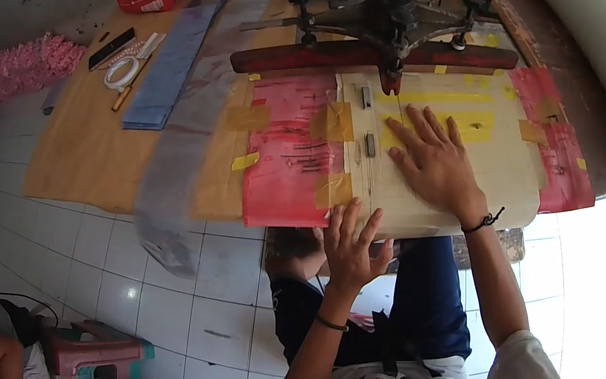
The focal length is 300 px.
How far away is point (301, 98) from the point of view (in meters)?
0.477

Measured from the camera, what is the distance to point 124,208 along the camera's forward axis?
0.429m

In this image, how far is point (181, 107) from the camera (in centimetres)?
50.1

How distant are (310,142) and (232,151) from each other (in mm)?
121

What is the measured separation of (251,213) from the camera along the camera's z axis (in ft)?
1.350

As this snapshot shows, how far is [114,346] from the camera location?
0.894m

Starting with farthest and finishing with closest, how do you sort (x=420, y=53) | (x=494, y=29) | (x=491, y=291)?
1. (x=494, y=29)
2. (x=420, y=53)
3. (x=491, y=291)

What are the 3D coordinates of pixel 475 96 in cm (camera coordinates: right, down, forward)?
(30.0, -15.4, 43.6)

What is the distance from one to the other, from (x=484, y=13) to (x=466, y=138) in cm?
39.4

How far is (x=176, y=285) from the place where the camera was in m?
1.227

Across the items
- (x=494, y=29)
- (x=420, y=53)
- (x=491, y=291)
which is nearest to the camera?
(x=491, y=291)

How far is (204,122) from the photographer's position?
1.574ft

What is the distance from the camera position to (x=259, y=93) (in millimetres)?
490

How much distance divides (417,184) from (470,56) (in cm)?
23.4

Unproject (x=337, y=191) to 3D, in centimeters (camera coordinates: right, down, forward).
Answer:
(4.6, 0.3, 40.8)

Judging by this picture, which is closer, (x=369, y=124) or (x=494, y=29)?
(x=369, y=124)

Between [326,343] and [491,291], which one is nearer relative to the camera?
[491,291]

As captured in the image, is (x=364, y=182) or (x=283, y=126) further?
(x=283, y=126)

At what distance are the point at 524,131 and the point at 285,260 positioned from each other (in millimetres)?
649

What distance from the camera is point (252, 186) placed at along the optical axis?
1.382ft

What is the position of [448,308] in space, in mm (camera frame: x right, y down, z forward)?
(257, 216, 457)

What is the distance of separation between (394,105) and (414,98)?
37 millimetres

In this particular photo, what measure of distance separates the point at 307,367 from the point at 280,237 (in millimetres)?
877
